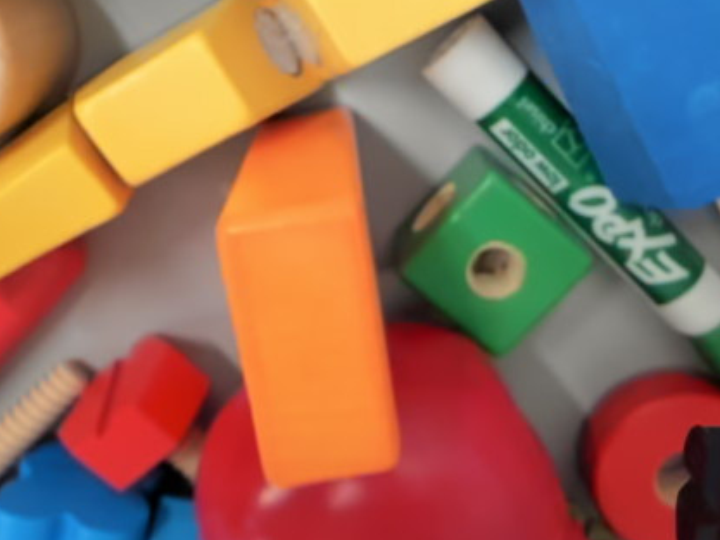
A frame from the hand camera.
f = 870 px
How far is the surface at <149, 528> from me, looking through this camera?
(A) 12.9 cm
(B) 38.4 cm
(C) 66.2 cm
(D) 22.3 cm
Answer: (D) 22.3 cm
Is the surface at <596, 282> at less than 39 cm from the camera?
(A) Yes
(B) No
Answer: (A) Yes
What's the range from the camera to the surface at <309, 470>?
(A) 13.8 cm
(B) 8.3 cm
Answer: (A) 13.8 cm
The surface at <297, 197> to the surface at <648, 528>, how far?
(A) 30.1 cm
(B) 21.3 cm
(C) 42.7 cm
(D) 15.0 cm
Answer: (D) 15.0 cm
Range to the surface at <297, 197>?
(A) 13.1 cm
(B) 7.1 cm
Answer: (A) 13.1 cm
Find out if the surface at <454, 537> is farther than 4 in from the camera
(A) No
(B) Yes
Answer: (B) Yes
